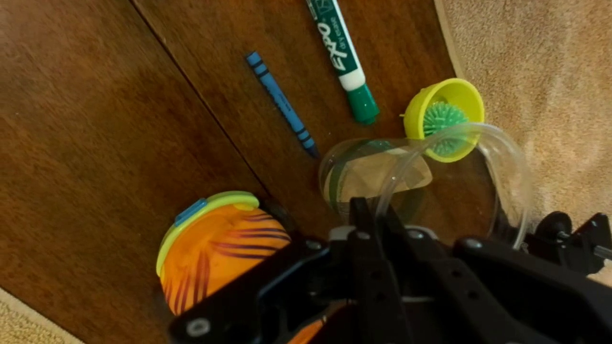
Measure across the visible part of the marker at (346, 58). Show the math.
Physical size: about 1.7 cm
Edges: (332, 64), (357, 54)
Size in the image = sqrt((357 - 332)^2 + (64 - 54)^2) = 27 px
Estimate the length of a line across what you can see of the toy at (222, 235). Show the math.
Physical size: about 6.7 cm
Edges: (159, 277), (262, 210)
Size in the image = sqrt((262 - 159)^2 + (277 - 210)^2) = 123 px
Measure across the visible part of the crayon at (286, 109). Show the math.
Physical size: about 8.4 cm
Edges: (250, 53), (317, 157)
Size in the image = sqrt((317 - 250)^2 + (157 - 53)^2) = 124 px
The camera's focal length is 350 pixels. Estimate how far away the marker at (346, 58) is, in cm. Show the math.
Depth = focal length * physical size / size in the image = 350 * 1.7 / 27 = 22.0 cm
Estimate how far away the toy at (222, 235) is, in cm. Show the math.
Depth = focal length * physical size / size in the image = 350 * 6.7 / 123 = 19.1 cm
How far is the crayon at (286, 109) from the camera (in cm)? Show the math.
Depth = focal length * physical size / size in the image = 350 * 8.4 / 124 = 23.7 cm
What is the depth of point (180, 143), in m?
0.22
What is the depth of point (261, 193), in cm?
24.6
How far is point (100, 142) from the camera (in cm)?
20.4
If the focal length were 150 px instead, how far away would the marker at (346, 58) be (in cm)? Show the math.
Depth = focal length * physical size / size in the image = 150 * 1.7 / 27 = 9.4 cm
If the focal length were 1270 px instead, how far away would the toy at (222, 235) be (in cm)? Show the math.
Depth = focal length * physical size / size in the image = 1270 * 6.7 / 123 = 69.2 cm
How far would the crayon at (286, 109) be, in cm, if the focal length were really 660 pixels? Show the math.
Depth = focal length * physical size / size in the image = 660 * 8.4 / 124 = 44.7 cm
